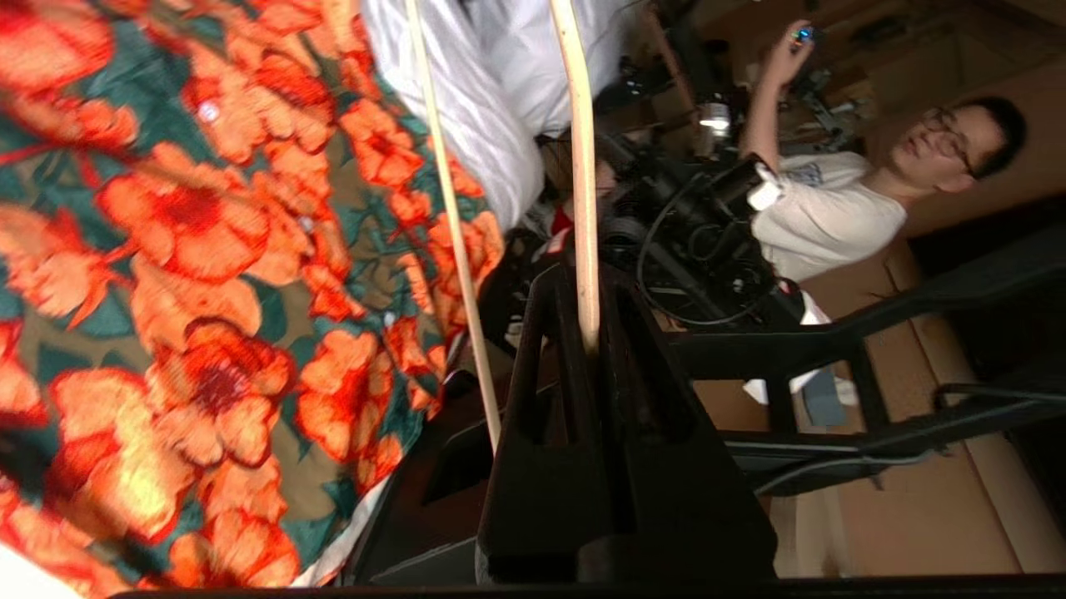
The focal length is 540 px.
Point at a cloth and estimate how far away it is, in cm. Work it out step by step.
Location: (830, 221)
Endpoints: (805, 156), (844, 264)
Span in the image = √((844 − 805)² + (264 − 156)²) = 115 px
Actual span ≈ 31.1 cm
Distance = focal length × actual span / span in the image = 540 × 31.1 / 115 = 146.0 cm
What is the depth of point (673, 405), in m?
0.094
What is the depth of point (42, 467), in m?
0.274
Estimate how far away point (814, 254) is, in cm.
144.2
